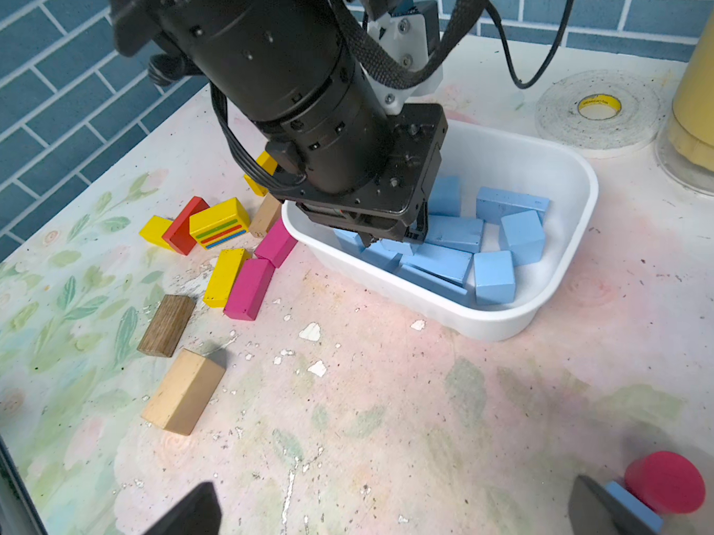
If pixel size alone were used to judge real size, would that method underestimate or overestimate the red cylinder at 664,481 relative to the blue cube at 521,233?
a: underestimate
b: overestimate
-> b
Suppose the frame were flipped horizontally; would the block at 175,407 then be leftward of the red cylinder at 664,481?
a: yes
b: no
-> b
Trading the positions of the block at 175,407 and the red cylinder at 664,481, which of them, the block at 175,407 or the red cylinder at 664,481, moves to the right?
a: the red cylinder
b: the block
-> b
